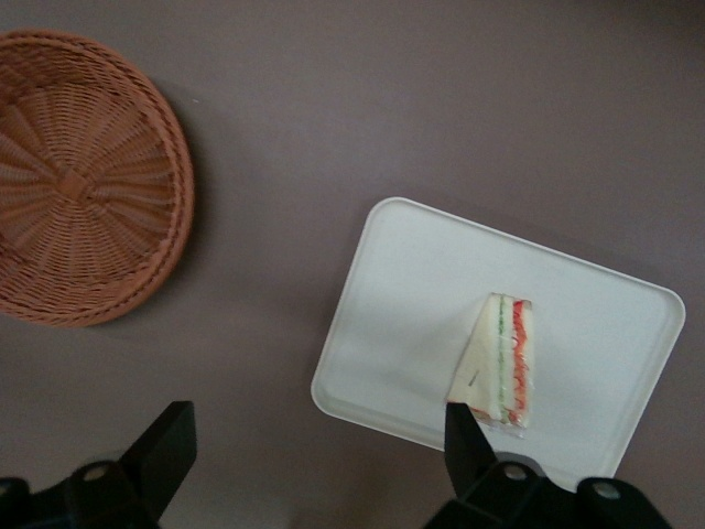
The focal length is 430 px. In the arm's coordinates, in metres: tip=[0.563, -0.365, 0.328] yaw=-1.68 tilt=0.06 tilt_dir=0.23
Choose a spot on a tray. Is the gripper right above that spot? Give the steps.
Tray: pixel (408, 298)
Spot straight below the gripper: (349, 284)
Offset right in the picture ≈ 0.067 m
Offset up in the picture ≈ -0.016 m
Picture right, in the arm's axes = (cos(yaw), sin(yaw)) = (cos(-1.68), sin(-1.68)) = (-0.109, -0.994)
Picture up, in the arm's axes = (-sin(yaw), cos(yaw)) = (0.994, -0.109)
Move = offset right · picture right + offset up · picture up = 0.067 · (-0.109, -0.994) + (-0.016) · (0.994, -0.109) = (-0.023, -0.065) m
New position = tip + move = (0.563, -0.365) + (-0.023, -0.065) = (0.540, -0.430) m
Length of the move = √((-0.023)² + (-0.065)²) = 0.069 m
Lined up (within 0.02 m)? 0.069 ≥ 0.02, so no
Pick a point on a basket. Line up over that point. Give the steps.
Basket: pixel (77, 176)
Spot straight below the gripper: (349, 284)
Offset right in the picture ≈ -0.294 m
Offset up in the picture ≈ 0.123 m
Picture right, in the arm's axes = (cos(yaw), sin(yaw)) = (cos(-1.68), sin(-1.68)) = (-0.109, -0.994)
Picture up, in the arm's axes = (-sin(yaw), cos(yaw)) = (0.994, -0.109)
Move = offset right · picture right + offset up · picture up = -0.294 · (-0.109, -0.994) + 0.123 · (0.994, -0.109) = (0.154, 0.279) m
New position = tip + move = (0.563, -0.365) + (0.154, 0.279) = (0.717, -0.086) m
Length of the move = √(0.154² + 0.279²) = 0.319 m
Already lined up (within 0.02 m)? 0.319 ≥ 0.02, so no
